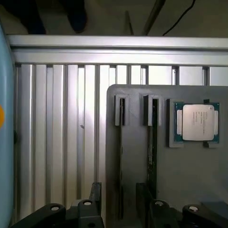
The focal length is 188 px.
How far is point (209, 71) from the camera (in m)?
0.238
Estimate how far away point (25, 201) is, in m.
0.237
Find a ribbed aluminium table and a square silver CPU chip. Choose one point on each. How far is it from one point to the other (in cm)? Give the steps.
Ribbed aluminium table: pixel (66, 142), depth ≈ 23.9 cm
Square silver CPU chip: pixel (197, 122), depth ≈ 21.6 cm
Difference across the image ≈ 16.0 cm
Depth difference = 23.9 - 21.6 = 2.3 cm
Distance = √(difference across the image² + depth difference²) = √(16.0² + 2.3²) = 16.2 cm
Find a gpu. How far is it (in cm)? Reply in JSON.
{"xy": [121, 157], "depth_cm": 20.9}
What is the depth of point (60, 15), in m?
1.075
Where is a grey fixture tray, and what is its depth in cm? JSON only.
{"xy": [189, 171], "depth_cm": 23.0}
